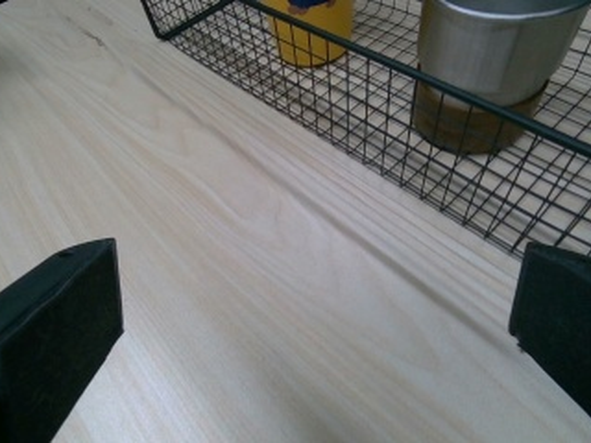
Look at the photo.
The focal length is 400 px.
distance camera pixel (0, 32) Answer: 41.1 centimetres
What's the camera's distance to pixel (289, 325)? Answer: 19.4 centimetres
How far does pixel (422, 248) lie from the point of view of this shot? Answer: 21.1 centimetres
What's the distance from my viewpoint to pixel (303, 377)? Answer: 18.0 centimetres
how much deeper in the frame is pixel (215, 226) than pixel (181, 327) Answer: 3.4 centimetres
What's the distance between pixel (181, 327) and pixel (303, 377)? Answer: 6.6 centimetres
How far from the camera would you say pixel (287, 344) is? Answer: 18.9 centimetres
